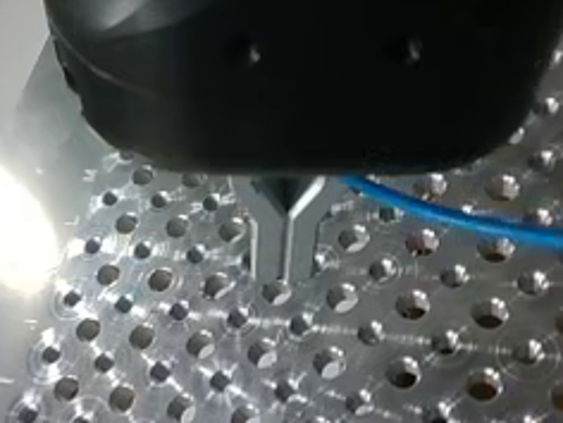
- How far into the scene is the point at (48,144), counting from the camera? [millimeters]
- I'd estimate 283 mm.
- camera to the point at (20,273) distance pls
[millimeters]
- Around 254 mm.
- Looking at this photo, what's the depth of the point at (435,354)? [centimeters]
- About 20.3 cm.
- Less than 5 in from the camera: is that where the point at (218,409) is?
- No
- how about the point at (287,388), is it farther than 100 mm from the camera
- Yes
